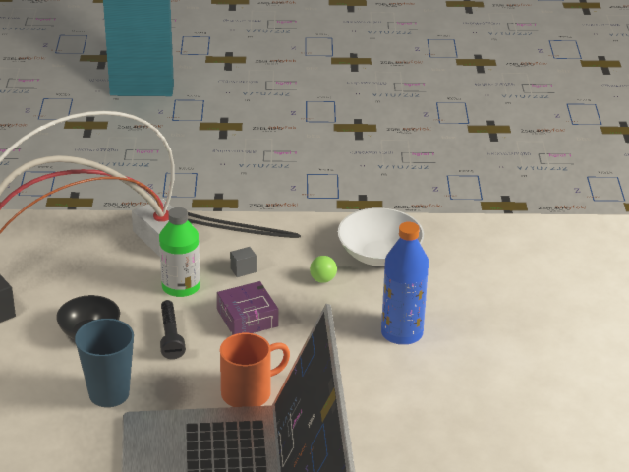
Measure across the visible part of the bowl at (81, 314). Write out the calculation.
True size ≈ 9.0 cm
Edges: (59, 324), (112, 301)
Size in pixels = √((112 − 59)² + (324 − 301)²) = 58 px
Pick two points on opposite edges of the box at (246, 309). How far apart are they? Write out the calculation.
True size ≈ 8.6 cm
Edges: (221, 316), (273, 303)
Size in pixels = √((273 − 221)² + (316 − 303)²) = 54 px
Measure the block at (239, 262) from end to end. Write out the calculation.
True size ≈ 4.2 cm
Edges: (230, 265), (255, 258)
Size in pixels = √((255 − 230)² + (265 − 258)²) = 26 px
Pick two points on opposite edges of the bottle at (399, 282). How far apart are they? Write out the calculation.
True size ≈ 6.6 cm
Edges: (383, 282), (426, 284)
Size in pixels = √((426 − 383)² + (284 − 282)²) = 43 px
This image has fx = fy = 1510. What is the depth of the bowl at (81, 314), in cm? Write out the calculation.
Distance from the camera = focal length × true size / size in pixels = 1510 × 9.0 / 58 = 234.3 cm
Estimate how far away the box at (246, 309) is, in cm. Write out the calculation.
Distance from the camera = focal length × true size / size in pixels = 1510 × 8.6 / 54 = 240.5 cm
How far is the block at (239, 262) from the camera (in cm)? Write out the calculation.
Distance from the camera = focal length × true size / size in pixels = 1510 × 4.2 / 26 = 243.9 cm
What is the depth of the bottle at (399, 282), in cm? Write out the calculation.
Distance from the camera = focal length × true size / size in pixels = 1510 × 6.6 / 43 = 231.8 cm
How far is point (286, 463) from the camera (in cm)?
208.8
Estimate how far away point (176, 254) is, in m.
2.393
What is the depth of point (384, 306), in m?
2.338
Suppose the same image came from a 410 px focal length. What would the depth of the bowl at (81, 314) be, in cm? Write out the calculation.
Distance from the camera = focal length × true size / size in pixels = 410 × 9.0 / 58 = 63.6 cm
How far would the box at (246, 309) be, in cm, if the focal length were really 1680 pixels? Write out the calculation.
Distance from the camera = focal length × true size / size in pixels = 1680 × 8.6 / 54 = 267.6 cm
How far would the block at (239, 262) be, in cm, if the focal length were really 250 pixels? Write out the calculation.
Distance from the camera = focal length × true size / size in pixels = 250 × 4.2 / 26 = 40.4 cm
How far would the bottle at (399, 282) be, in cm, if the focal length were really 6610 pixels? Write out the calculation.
Distance from the camera = focal length × true size / size in pixels = 6610 × 6.6 / 43 = 1014.6 cm
